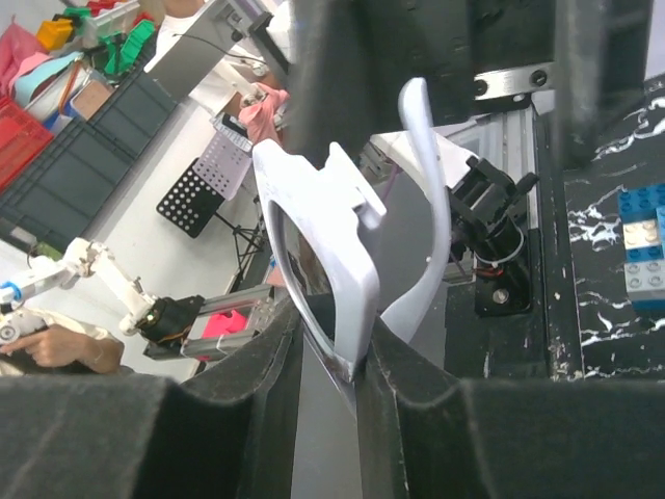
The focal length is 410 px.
[request] what is distance of pixel <96, 119> to the camera
[reply] It's roughly 82 in from the lens.
[request] which of pixel <88, 168> and pixel <505, 317> does the camera see from farther away
[reply] Pixel <88, 168> is more distant.
[request] Would you say pixel <369, 383> or pixel <195, 321> is farther from the camera?
[reply] The farther one is pixel <195, 321>.
[request] Compute the depth of pixel <33, 21> in camera coordinates.
[reply] 81 in, roughly.
[request] Measure the straight-line distance from pixel <195, 321> to pixel <369, 383>.
[reply] The distance is about 38 in.
[request] Could you tell me how far apart pixel <543, 217> and pixel <505, 317> really are?
[reply] 6 in or so.
[request] How far does the camera sit from pixel <543, 217>?
[reply] Estimated at 22 in.
[request] Find the real distance, not the image one, between pixel <88, 168> and pixel <96, 119>.
[reply] ~11 in
